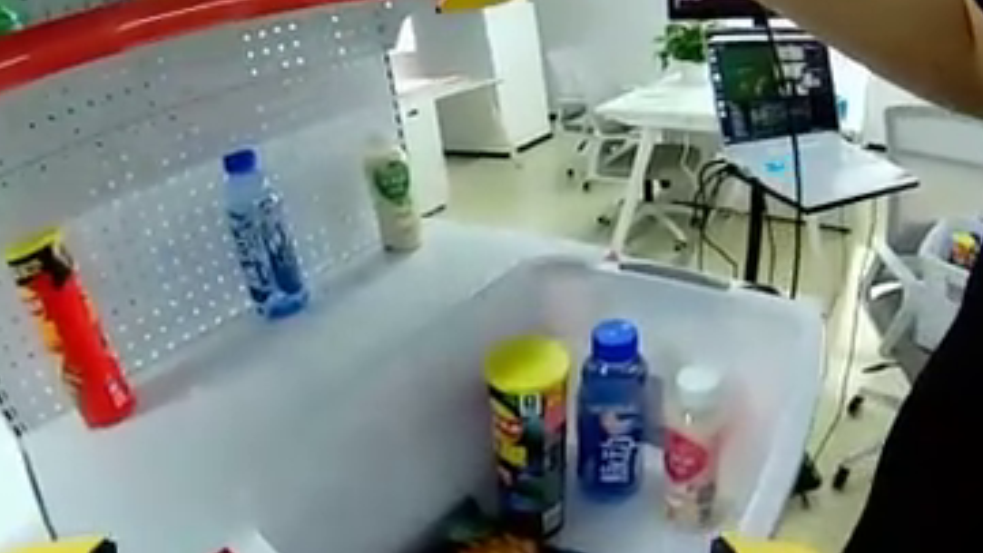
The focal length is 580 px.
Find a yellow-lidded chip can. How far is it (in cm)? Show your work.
Location: (529, 366)
Edges: (494, 437), (565, 437)
Span in the image = 565 - 494 = 71 px
Real span ≈ 6.0 cm
Depth = focal length · real span / span in the image = 580 · 6.0 / 71 = 49.0 cm
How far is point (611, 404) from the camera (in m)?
0.471
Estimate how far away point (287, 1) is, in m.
0.406
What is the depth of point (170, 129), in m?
0.644
